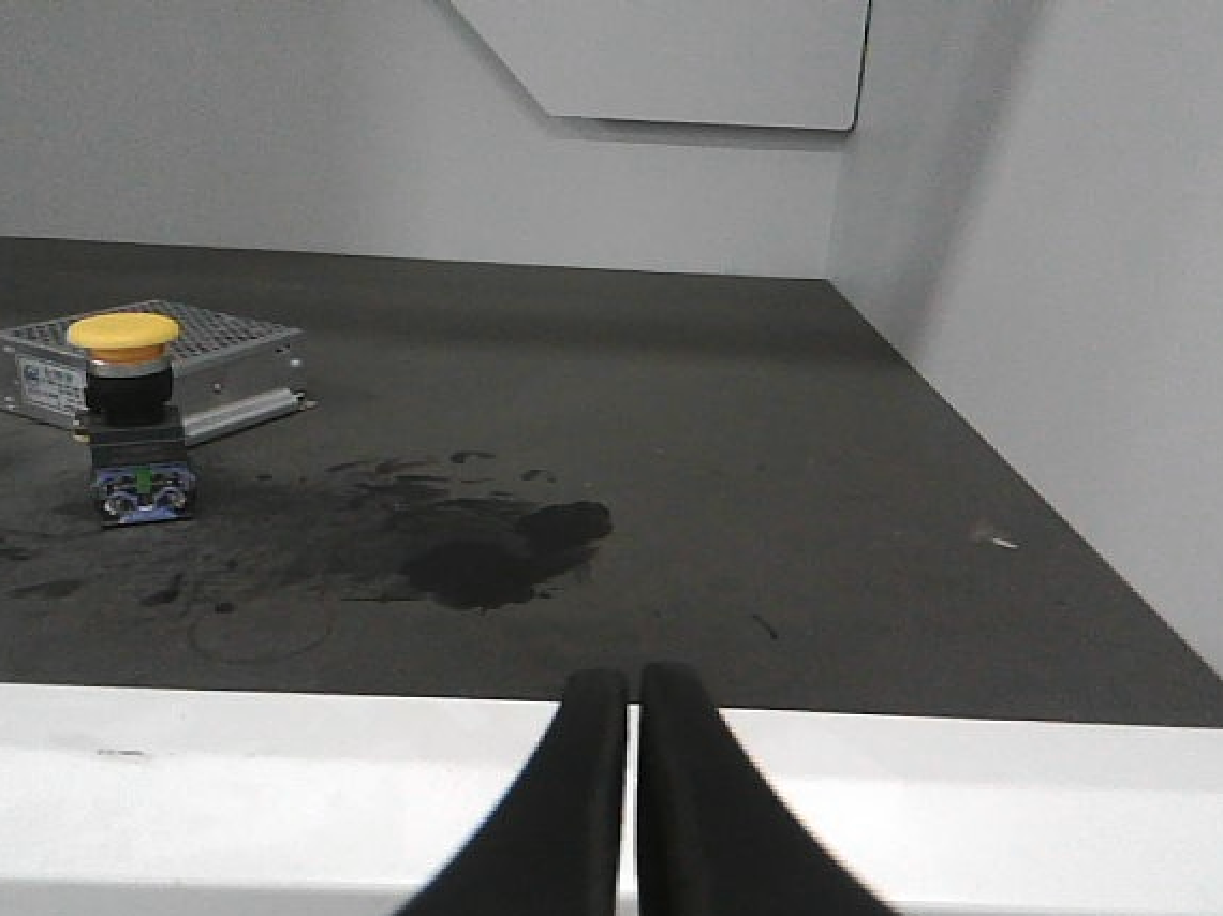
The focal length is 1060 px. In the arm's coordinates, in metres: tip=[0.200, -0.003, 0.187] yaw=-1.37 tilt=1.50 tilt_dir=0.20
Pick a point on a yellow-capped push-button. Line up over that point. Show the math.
Yellow-capped push-button: pixel (125, 337)
Where the gripper would land: below the image
Offset right in the image ~ -0.178 m
Offset up in the image ~ 0.275 m
Image right, in the arm's axes = (cos(yaw), sin(yaw)) = (cos(-1.37), sin(-1.37)) = (0.199, -0.980)
Image up, in the arm's axes = (-sin(yaw), cos(yaw)) = (0.980, 0.199)
Move = offset right * image right + offset up * image up = -0.178 * (0.199, -0.980) + 0.275 * (0.980, 0.199) = (0.234, 0.229) m
Target = tip + move = (0.200, -0.003) + (0.234, 0.229) = (0.434, 0.226) m
Distance to move = sqrt(0.234**2 + 0.229**2) = 0.327 m
Already lined up (within 0.02 m)? 0.327 >= 0.02, so no
